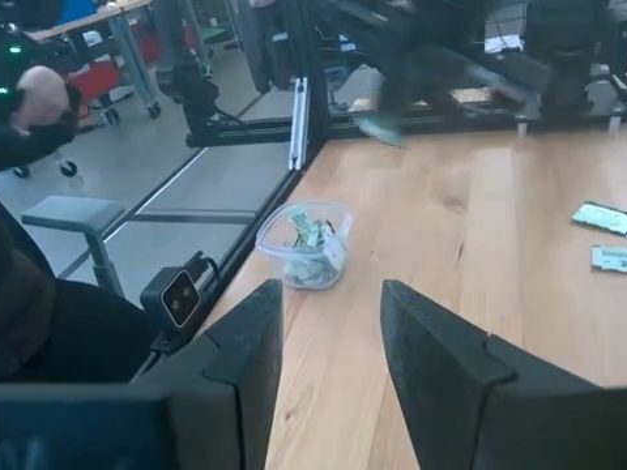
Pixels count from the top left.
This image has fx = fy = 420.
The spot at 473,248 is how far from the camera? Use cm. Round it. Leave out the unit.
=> 43
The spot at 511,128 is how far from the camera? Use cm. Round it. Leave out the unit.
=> 63
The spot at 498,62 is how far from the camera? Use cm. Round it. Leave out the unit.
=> 32
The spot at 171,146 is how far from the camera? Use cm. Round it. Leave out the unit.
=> 332
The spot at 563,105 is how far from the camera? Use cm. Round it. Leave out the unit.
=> 58
